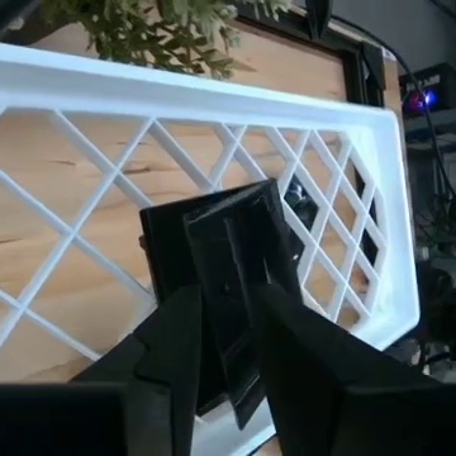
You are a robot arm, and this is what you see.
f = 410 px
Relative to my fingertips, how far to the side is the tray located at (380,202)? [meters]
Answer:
The arm's lateral step to align the jaws with the tray located at (380,202) is 0.108 meters right.
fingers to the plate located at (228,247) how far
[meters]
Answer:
The gap between the jaw tips and the plate located at (228,247) is about 0.028 meters.
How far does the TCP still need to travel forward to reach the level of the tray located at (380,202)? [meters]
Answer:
Looking down the gripper's axis, the fingertips are behind the tray located at (380,202) by 0.152 meters.
